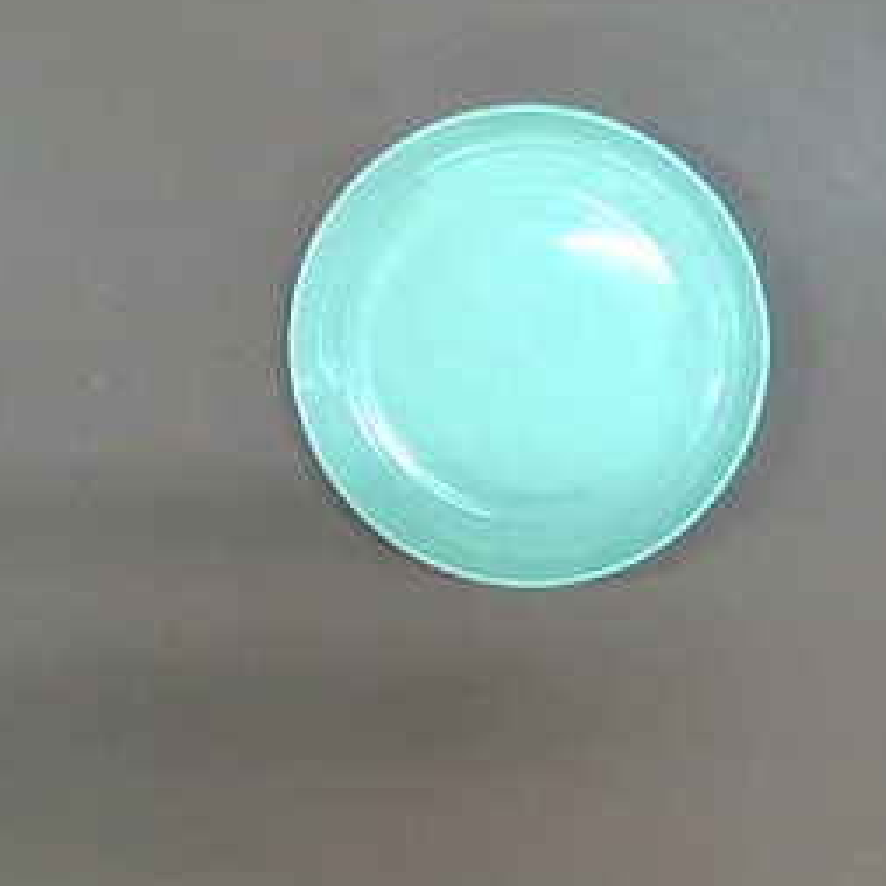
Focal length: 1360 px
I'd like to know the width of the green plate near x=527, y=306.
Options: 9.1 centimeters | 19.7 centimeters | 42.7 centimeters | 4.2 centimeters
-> 19.7 centimeters
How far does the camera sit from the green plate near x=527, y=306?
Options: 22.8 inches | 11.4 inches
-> 22.8 inches
